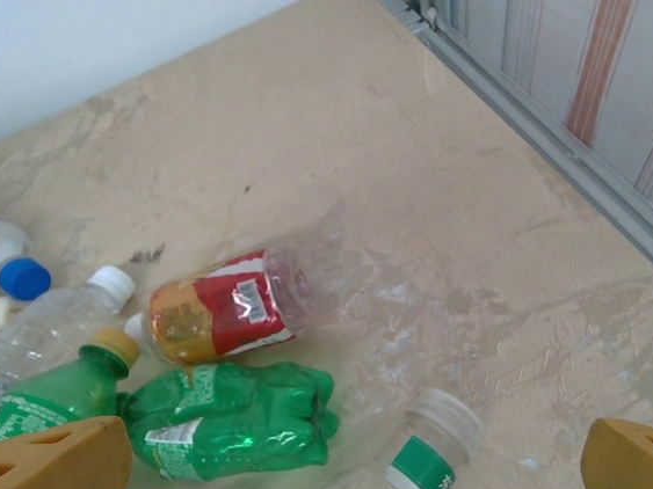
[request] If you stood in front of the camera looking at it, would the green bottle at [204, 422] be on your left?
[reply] No.
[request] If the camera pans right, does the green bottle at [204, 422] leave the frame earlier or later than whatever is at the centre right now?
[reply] Earlier.
